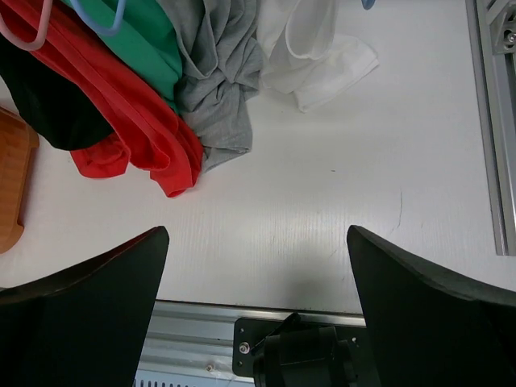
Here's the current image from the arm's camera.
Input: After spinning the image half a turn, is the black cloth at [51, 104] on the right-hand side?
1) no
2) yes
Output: 2) yes
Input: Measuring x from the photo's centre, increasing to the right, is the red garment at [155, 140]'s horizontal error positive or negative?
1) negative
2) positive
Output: 1) negative
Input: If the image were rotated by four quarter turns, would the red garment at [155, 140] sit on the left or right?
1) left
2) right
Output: 1) left
